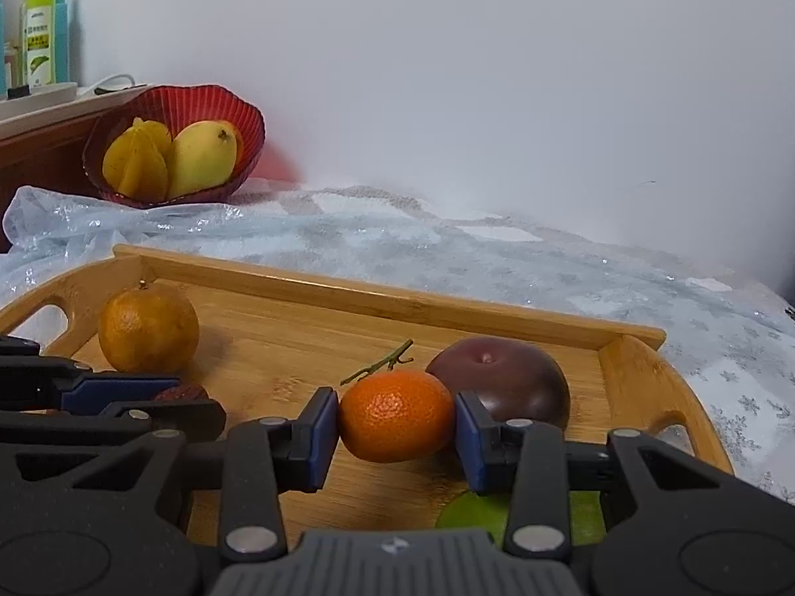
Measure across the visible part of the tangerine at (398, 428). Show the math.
Physical size ≈ 2.6 cm
Edges: (389, 370), (403, 460)
Size in the image = √((403 - 389)² + (460 - 370)²) = 91 px
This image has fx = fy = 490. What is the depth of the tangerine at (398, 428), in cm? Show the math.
Distance = focal length · physical size / size in the image = 490 · 2.6 / 91 = 14.0 cm
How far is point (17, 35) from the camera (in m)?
0.491
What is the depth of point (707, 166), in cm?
51.0
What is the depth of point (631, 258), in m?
0.466
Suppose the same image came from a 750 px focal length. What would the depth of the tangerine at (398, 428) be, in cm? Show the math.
Distance = focal length · physical size / size in the image = 750 · 2.6 / 91 = 21.4 cm
